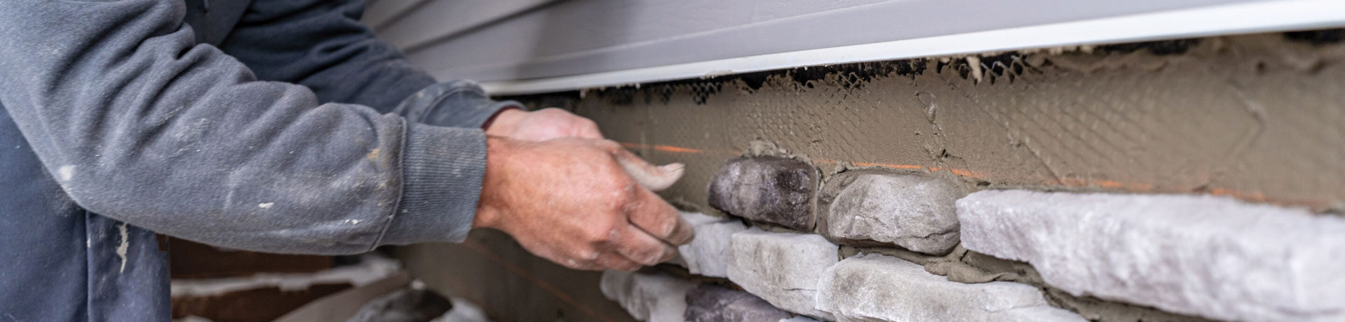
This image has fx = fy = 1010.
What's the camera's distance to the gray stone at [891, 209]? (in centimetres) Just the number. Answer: 85.1
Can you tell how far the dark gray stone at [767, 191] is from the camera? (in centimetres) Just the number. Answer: 103.5
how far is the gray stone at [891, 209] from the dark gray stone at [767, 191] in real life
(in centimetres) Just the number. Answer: 20.4
